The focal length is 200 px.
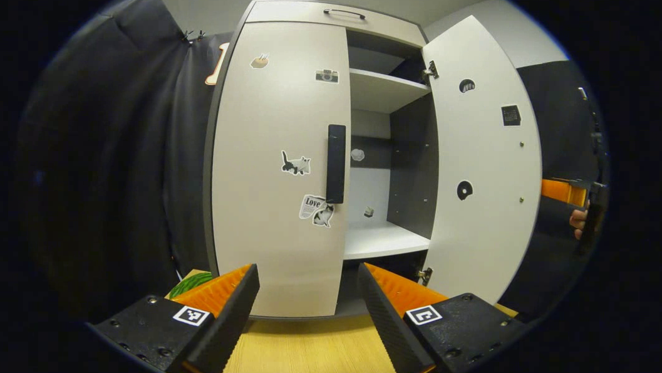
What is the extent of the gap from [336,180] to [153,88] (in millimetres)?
818

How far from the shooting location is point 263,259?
349mm

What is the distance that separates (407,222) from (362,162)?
273 mm

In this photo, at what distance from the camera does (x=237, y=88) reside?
308 mm

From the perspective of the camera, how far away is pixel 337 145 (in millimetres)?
326

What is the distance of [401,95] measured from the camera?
0.49m

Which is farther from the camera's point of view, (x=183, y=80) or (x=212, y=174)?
(x=183, y=80)

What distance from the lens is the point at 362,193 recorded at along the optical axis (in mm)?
692

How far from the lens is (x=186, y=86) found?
1.972 feet

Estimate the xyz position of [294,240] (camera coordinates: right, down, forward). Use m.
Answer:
(-0.067, 0.116, 0.359)

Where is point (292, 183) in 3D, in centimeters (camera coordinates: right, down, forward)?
(-6.9, -0.6, 34.9)

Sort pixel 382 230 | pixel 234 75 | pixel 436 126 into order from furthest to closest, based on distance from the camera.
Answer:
1. pixel 382 230
2. pixel 436 126
3. pixel 234 75

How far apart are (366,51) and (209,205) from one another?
0.61 m

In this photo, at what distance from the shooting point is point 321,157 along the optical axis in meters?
0.36

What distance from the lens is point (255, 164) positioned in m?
0.33

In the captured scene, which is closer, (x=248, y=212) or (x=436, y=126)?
(x=248, y=212)

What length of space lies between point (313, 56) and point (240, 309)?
1.525 feet

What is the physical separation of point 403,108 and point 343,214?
0.46 meters

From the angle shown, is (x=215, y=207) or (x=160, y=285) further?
(x=160, y=285)

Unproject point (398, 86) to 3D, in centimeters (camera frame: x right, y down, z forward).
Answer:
(17.7, -28.2, 42.7)

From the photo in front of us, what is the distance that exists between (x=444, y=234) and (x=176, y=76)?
1199 millimetres

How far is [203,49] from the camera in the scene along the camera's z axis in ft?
1.94

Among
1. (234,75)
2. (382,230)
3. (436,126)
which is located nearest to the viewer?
(234,75)
